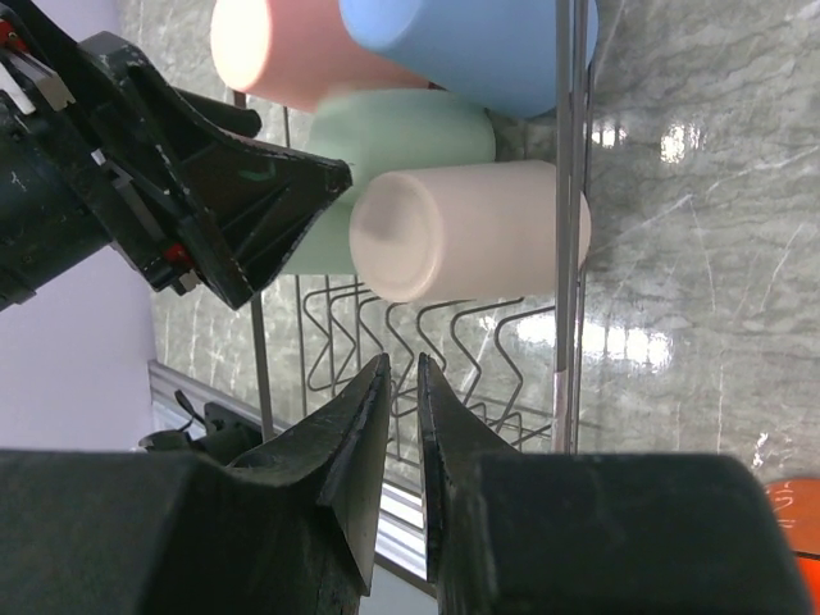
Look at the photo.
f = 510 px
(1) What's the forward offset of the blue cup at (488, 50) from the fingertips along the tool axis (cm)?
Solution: 16.4 centimeters from the fingertips.
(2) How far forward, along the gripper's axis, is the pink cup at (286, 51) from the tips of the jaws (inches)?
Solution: Around 8.1 inches forward.
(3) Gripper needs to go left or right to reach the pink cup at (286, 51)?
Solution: Should be left.
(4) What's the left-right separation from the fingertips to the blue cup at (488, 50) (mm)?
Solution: Best guess: 37 millimeters right.
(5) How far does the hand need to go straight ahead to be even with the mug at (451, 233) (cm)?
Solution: Roughly 8.1 centimeters ahead of the tips.
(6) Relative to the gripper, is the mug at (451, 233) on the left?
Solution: no
